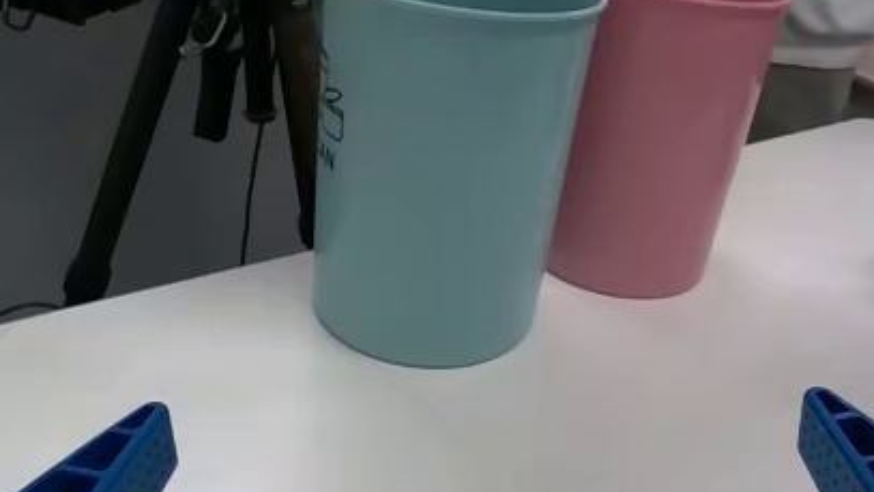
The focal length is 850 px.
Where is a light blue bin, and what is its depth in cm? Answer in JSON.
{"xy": [445, 119], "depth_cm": 39.7}
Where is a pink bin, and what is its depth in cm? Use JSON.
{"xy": [675, 80], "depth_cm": 50.2}
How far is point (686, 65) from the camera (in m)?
0.496
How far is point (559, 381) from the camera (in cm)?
48.3
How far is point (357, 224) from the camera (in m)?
0.441
